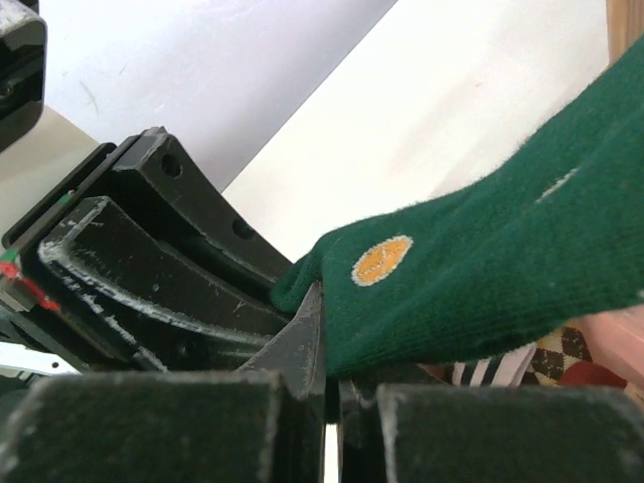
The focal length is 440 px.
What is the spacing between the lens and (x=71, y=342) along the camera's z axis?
0.139 meters

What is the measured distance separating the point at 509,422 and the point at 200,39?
69.3 centimetres

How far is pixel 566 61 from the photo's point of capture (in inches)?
19.02

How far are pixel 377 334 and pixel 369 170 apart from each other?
0.493m

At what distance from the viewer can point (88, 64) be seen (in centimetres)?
57.0

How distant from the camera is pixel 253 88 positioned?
0.709 metres

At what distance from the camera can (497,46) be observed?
0.543 m

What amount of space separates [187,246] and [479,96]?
0.483 m

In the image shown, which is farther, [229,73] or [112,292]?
[229,73]

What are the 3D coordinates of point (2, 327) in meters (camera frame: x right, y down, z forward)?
(-0.126, 0.034, 0.174)

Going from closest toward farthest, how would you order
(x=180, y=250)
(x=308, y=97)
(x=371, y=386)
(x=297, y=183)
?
(x=371, y=386)
(x=180, y=250)
(x=297, y=183)
(x=308, y=97)

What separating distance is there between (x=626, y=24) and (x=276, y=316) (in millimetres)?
361

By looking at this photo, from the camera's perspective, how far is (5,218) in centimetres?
12.1

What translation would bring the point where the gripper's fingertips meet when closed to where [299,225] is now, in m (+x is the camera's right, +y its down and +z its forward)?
(-0.034, -0.038, 0.439)

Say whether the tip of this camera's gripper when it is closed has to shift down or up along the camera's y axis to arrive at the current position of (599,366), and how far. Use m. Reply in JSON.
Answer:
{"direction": "down", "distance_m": 0.080}

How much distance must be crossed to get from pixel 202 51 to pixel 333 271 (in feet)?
2.021

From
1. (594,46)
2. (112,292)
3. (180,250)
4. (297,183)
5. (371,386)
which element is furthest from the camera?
(297,183)

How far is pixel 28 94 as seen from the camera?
120mm

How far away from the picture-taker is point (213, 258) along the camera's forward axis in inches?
5.85

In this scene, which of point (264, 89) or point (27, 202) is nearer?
point (27, 202)

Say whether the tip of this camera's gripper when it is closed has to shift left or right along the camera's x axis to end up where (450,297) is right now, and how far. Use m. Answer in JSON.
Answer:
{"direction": "right", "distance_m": 0.021}

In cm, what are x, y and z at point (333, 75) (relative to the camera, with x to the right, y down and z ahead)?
(1.9, -26.2, 68.6)

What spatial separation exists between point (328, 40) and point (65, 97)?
409 mm

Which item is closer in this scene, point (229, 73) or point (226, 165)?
point (229, 73)

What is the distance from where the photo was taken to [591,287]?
0.234 feet

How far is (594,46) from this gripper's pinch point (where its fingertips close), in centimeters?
50.1

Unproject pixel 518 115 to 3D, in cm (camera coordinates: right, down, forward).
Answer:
(22.5, -14.4, 48.6)
